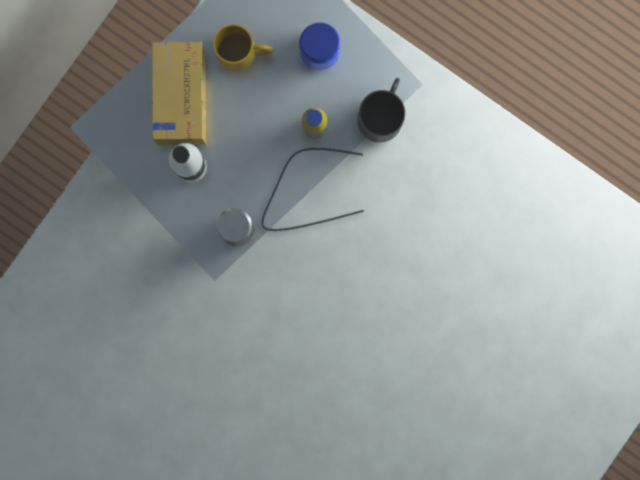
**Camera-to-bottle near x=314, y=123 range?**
About 2.86 meters.

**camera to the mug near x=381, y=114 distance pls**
About 2.99 meters.

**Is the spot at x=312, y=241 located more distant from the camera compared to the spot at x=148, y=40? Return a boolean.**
False

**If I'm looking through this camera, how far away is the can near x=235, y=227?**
About 2.86 meters.

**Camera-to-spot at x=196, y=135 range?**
About 2.90 meters.

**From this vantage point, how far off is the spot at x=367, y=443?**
About 2.97 meters.

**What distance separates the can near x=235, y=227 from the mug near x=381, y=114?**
About 0.37 meters.

